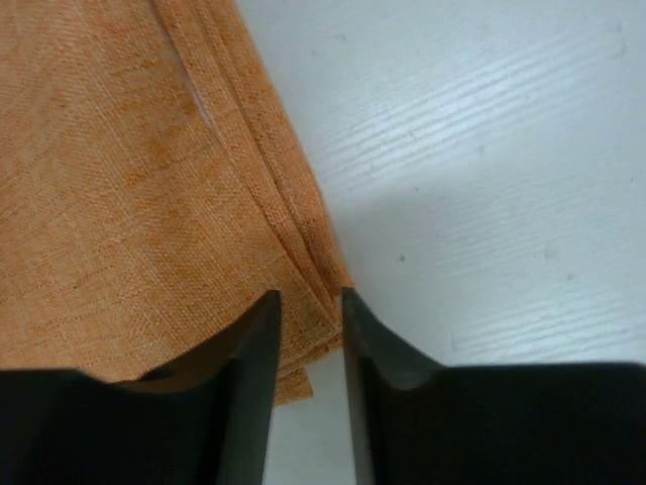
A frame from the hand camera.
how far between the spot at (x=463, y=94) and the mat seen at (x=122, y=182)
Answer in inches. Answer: approx. 5.7 inches
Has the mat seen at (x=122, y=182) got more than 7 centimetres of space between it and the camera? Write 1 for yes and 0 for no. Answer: 1
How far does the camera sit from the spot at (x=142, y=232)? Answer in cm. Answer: approx. 16.9 centimetres
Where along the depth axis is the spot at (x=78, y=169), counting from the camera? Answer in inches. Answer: approx. 6.4 inches
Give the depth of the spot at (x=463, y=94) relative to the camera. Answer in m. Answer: approx. 0.161 metres
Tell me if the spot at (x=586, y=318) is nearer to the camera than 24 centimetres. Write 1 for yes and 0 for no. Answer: 1
